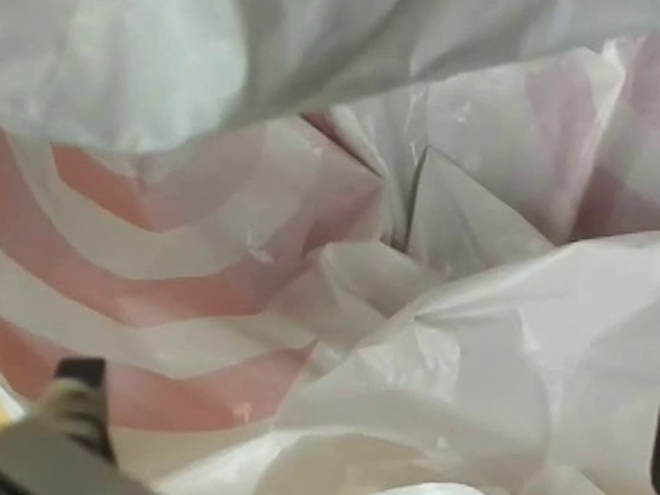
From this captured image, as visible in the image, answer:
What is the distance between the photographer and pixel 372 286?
1.192 ft

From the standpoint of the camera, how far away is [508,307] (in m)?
0.340

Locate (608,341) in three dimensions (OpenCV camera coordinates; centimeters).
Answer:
(8.3, 2.8, 32.7)

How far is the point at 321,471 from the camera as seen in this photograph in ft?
0.993

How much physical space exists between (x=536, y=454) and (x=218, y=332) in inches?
4.80

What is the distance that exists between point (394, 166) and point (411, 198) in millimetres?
13

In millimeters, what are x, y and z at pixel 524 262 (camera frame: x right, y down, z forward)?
(61, 5, 341)

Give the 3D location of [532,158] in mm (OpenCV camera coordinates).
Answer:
(68, -31, 367)

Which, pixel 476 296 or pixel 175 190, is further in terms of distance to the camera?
pixel 175 190

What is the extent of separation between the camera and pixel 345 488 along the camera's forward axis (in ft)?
0.967

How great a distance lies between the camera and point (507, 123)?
0.368 metres

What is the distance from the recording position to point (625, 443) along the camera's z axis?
307 mm

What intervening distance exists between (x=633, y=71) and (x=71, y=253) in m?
0.202

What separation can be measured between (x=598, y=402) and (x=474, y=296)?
0.050 metres

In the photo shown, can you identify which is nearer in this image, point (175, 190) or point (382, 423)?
point (382, 423)

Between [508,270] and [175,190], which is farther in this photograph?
[175,190]

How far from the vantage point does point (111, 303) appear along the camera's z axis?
36.6 centimetres

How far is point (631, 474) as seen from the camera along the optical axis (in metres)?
0.302

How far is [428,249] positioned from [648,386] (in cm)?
9.2

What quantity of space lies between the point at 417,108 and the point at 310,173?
0.146ft

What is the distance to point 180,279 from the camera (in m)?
0.387
